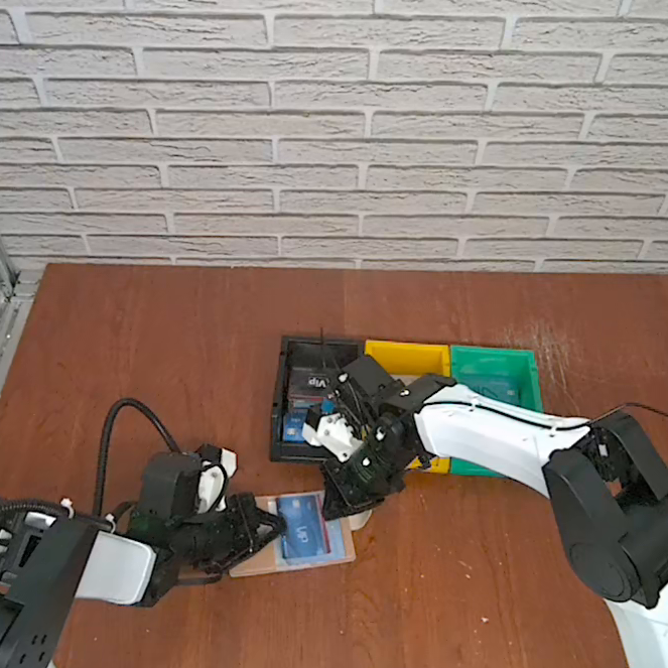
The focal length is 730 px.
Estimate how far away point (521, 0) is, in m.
0.929
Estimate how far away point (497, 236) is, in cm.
122.7
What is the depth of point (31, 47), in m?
0.972
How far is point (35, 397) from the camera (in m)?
1.078
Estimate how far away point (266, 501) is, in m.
0.971
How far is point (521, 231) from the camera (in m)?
1.219
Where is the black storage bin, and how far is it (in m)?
(305, 367), 1.096 m
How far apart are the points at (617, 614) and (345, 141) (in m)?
0.744
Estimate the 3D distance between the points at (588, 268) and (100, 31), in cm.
86.5
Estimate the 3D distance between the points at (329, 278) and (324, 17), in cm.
42.9
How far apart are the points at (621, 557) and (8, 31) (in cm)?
94.6
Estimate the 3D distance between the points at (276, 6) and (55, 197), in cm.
47.3
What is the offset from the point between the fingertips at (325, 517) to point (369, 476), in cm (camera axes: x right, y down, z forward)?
5.0, -7.1, -10.1
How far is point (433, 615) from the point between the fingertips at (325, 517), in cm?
18.1
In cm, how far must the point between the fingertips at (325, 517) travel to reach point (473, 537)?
19.3
